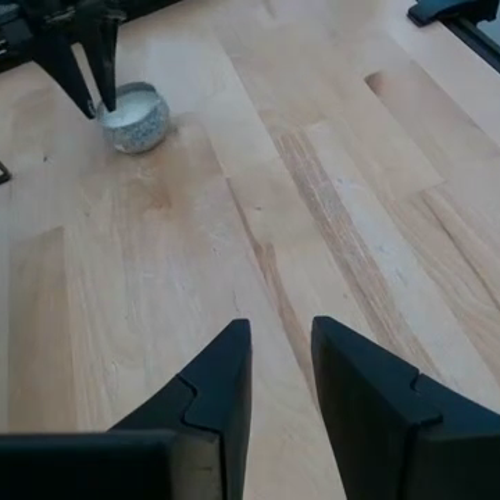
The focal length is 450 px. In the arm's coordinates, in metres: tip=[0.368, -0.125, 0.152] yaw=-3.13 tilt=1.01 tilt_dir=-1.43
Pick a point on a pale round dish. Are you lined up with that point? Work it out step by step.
Pale round dish: pixel (135, 124)
Spot straight below the gripper: (317, 469)
Offset right in the picture ≈ -0.119 m
Offset up in the picture ≈ 0.262 m
Picture right, in the arm's axes = (cos(yaw), sin(yaw)) = (cos(-3.13), sin(-3.13)) = (-1.000, -0.012)
Picture up, in the arm's axes = (-sin(yaw), cos(yaw)) = (0.012, -1.000)
Move = offset right × picture right + offset up × picture up = -0.119 × (-1.000, -0.012) + 0.262 × (0.012, -1.000) = (0.122, -0.261) m
Target = tip + move = (0.368, -0.125) + (0.122, -0.261) = (0.490, -0.386) m
Distance to move = √(0.122² + (-0.261)²) = 0.288 m
Lined up (within 0.02 m)? 0.288 ≥ 0.02, so no
